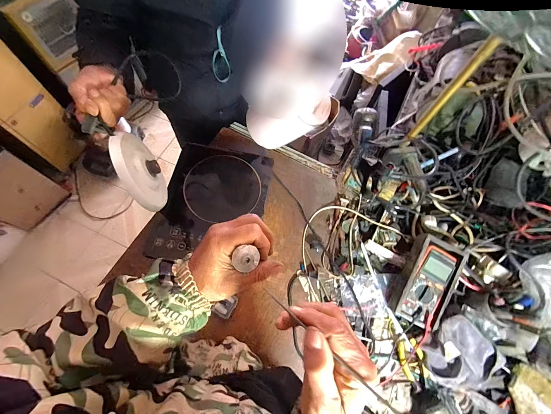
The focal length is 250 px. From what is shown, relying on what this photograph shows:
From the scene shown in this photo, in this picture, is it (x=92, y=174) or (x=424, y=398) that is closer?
(x=424, y=398)

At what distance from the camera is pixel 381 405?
0.57 meters

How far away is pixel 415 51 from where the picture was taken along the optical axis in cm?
116.5

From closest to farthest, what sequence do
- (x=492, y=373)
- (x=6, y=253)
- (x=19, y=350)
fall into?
(x=19, y=350) < (x=492, y=373) < (x=6, y=253)

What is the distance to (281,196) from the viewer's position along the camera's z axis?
0.77m

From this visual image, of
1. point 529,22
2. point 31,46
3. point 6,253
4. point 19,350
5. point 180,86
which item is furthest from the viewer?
point 6,253

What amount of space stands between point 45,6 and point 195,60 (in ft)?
3.41

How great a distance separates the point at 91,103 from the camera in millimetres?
434

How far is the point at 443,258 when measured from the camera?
0.63 m

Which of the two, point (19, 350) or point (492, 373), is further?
point (492, 373)

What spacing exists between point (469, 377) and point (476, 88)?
67.1 cm

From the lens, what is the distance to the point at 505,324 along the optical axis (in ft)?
1.95

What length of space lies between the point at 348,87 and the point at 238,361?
186.7 cm

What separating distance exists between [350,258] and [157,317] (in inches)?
21.55

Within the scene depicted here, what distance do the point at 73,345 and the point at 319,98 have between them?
2.144 ft

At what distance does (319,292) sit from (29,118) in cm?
170.3

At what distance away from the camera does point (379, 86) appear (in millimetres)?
1162

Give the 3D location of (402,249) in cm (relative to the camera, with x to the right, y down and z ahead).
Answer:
(35.1, 11.9, 69.9)

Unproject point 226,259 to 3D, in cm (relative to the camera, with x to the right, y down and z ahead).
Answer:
(-5.6, 5.9, 28.7)

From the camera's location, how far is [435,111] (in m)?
0.48

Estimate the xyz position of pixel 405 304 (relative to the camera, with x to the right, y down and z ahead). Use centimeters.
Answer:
(31.4, 23.6, 61.1)

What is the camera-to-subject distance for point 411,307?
611 mm

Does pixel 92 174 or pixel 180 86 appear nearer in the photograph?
pixel 180 86
